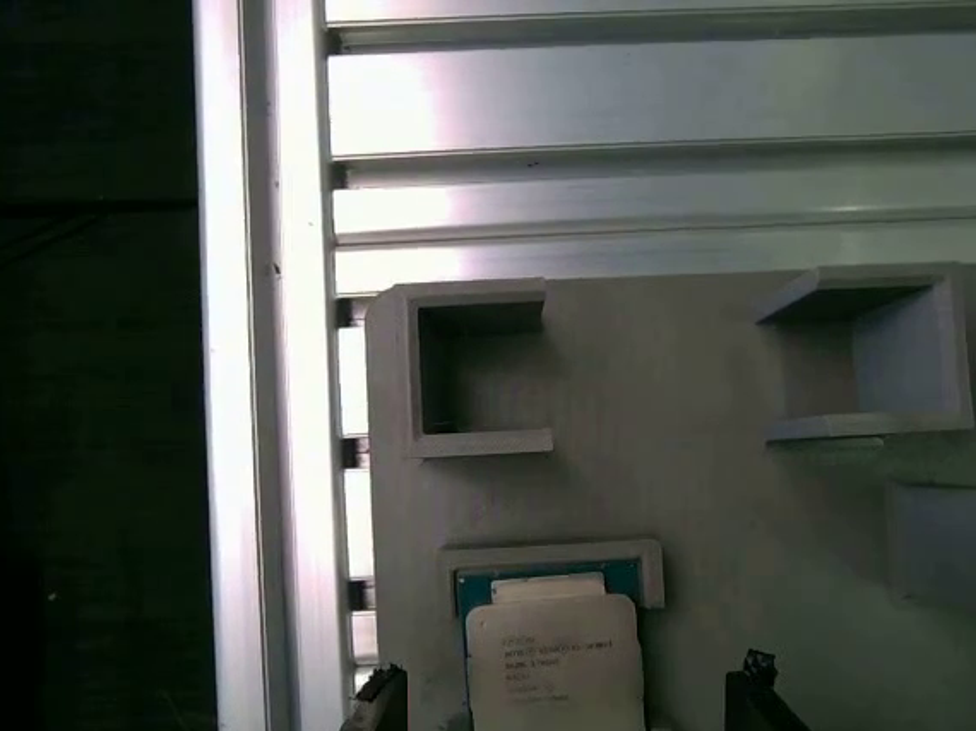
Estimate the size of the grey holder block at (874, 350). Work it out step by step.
True span: about 4.7 cm
Endpoints: (783, 358), (965, 343)
Apparent span = sqrt((965 - 783)^2 + (358 - 343)^2) = 183 px
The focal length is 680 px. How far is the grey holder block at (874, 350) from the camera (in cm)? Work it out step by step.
Depth = focal length * true span / apparent span = 680 * 4.7 / 183 = 17.5 cm
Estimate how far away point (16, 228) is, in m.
0.963
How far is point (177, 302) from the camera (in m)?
1.030
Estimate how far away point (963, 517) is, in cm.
15.8
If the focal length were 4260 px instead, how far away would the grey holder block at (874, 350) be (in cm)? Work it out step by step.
Depth = focal length * true span / apparent span = 4260 * 4.7 / 183 = 109.4 cm
